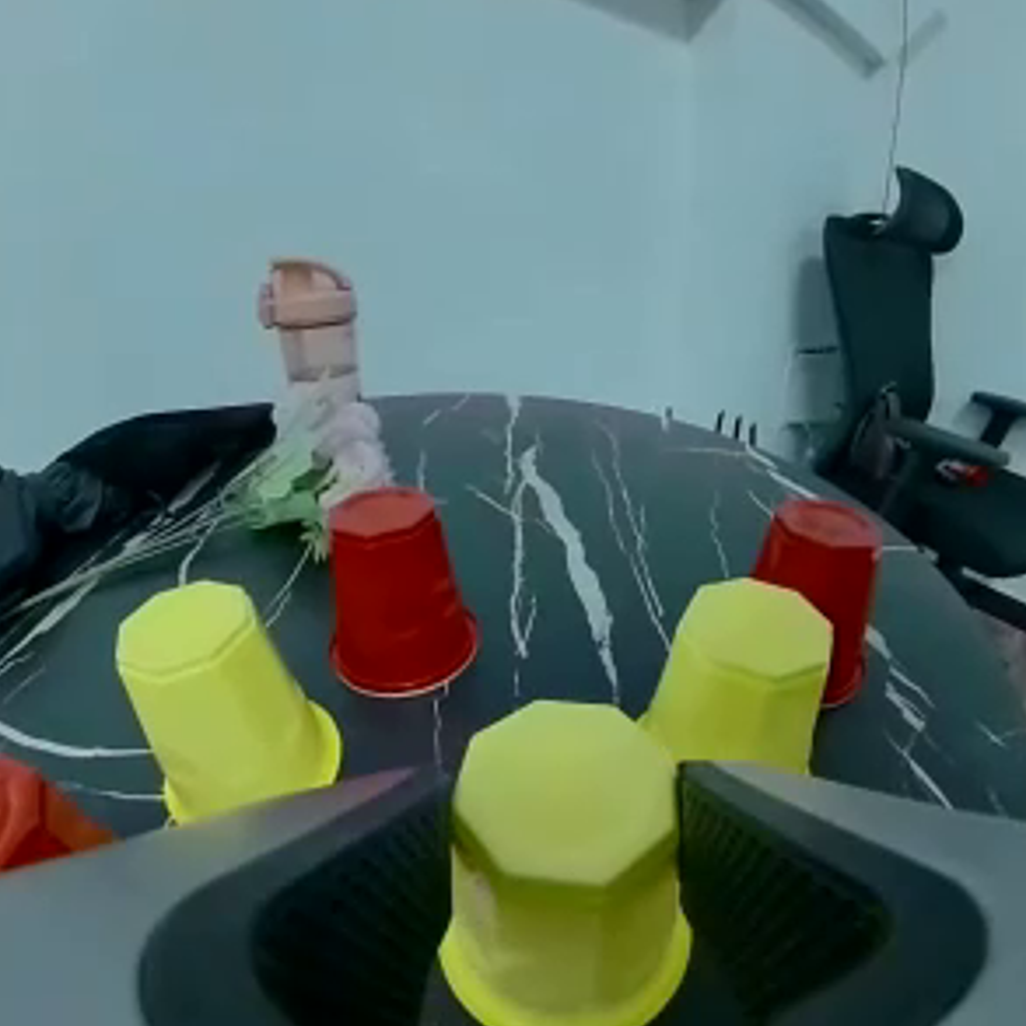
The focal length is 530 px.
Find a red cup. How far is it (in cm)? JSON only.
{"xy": [400, 618], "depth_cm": 21.9}
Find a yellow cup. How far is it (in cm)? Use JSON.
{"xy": [232, 730], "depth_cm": 14.8}
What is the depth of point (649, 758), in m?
0.10
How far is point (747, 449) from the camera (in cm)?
50.9
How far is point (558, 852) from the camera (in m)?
0.09
